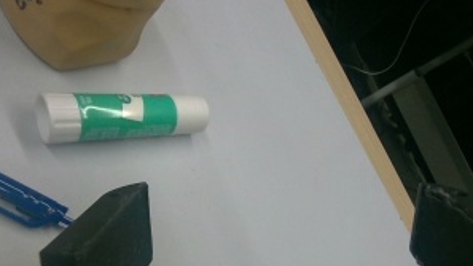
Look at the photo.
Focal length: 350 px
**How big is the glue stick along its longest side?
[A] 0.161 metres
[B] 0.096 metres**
[B]

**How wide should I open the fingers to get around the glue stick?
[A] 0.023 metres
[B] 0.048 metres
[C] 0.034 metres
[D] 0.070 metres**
[A]

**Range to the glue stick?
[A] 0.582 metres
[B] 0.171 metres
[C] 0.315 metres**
[B]

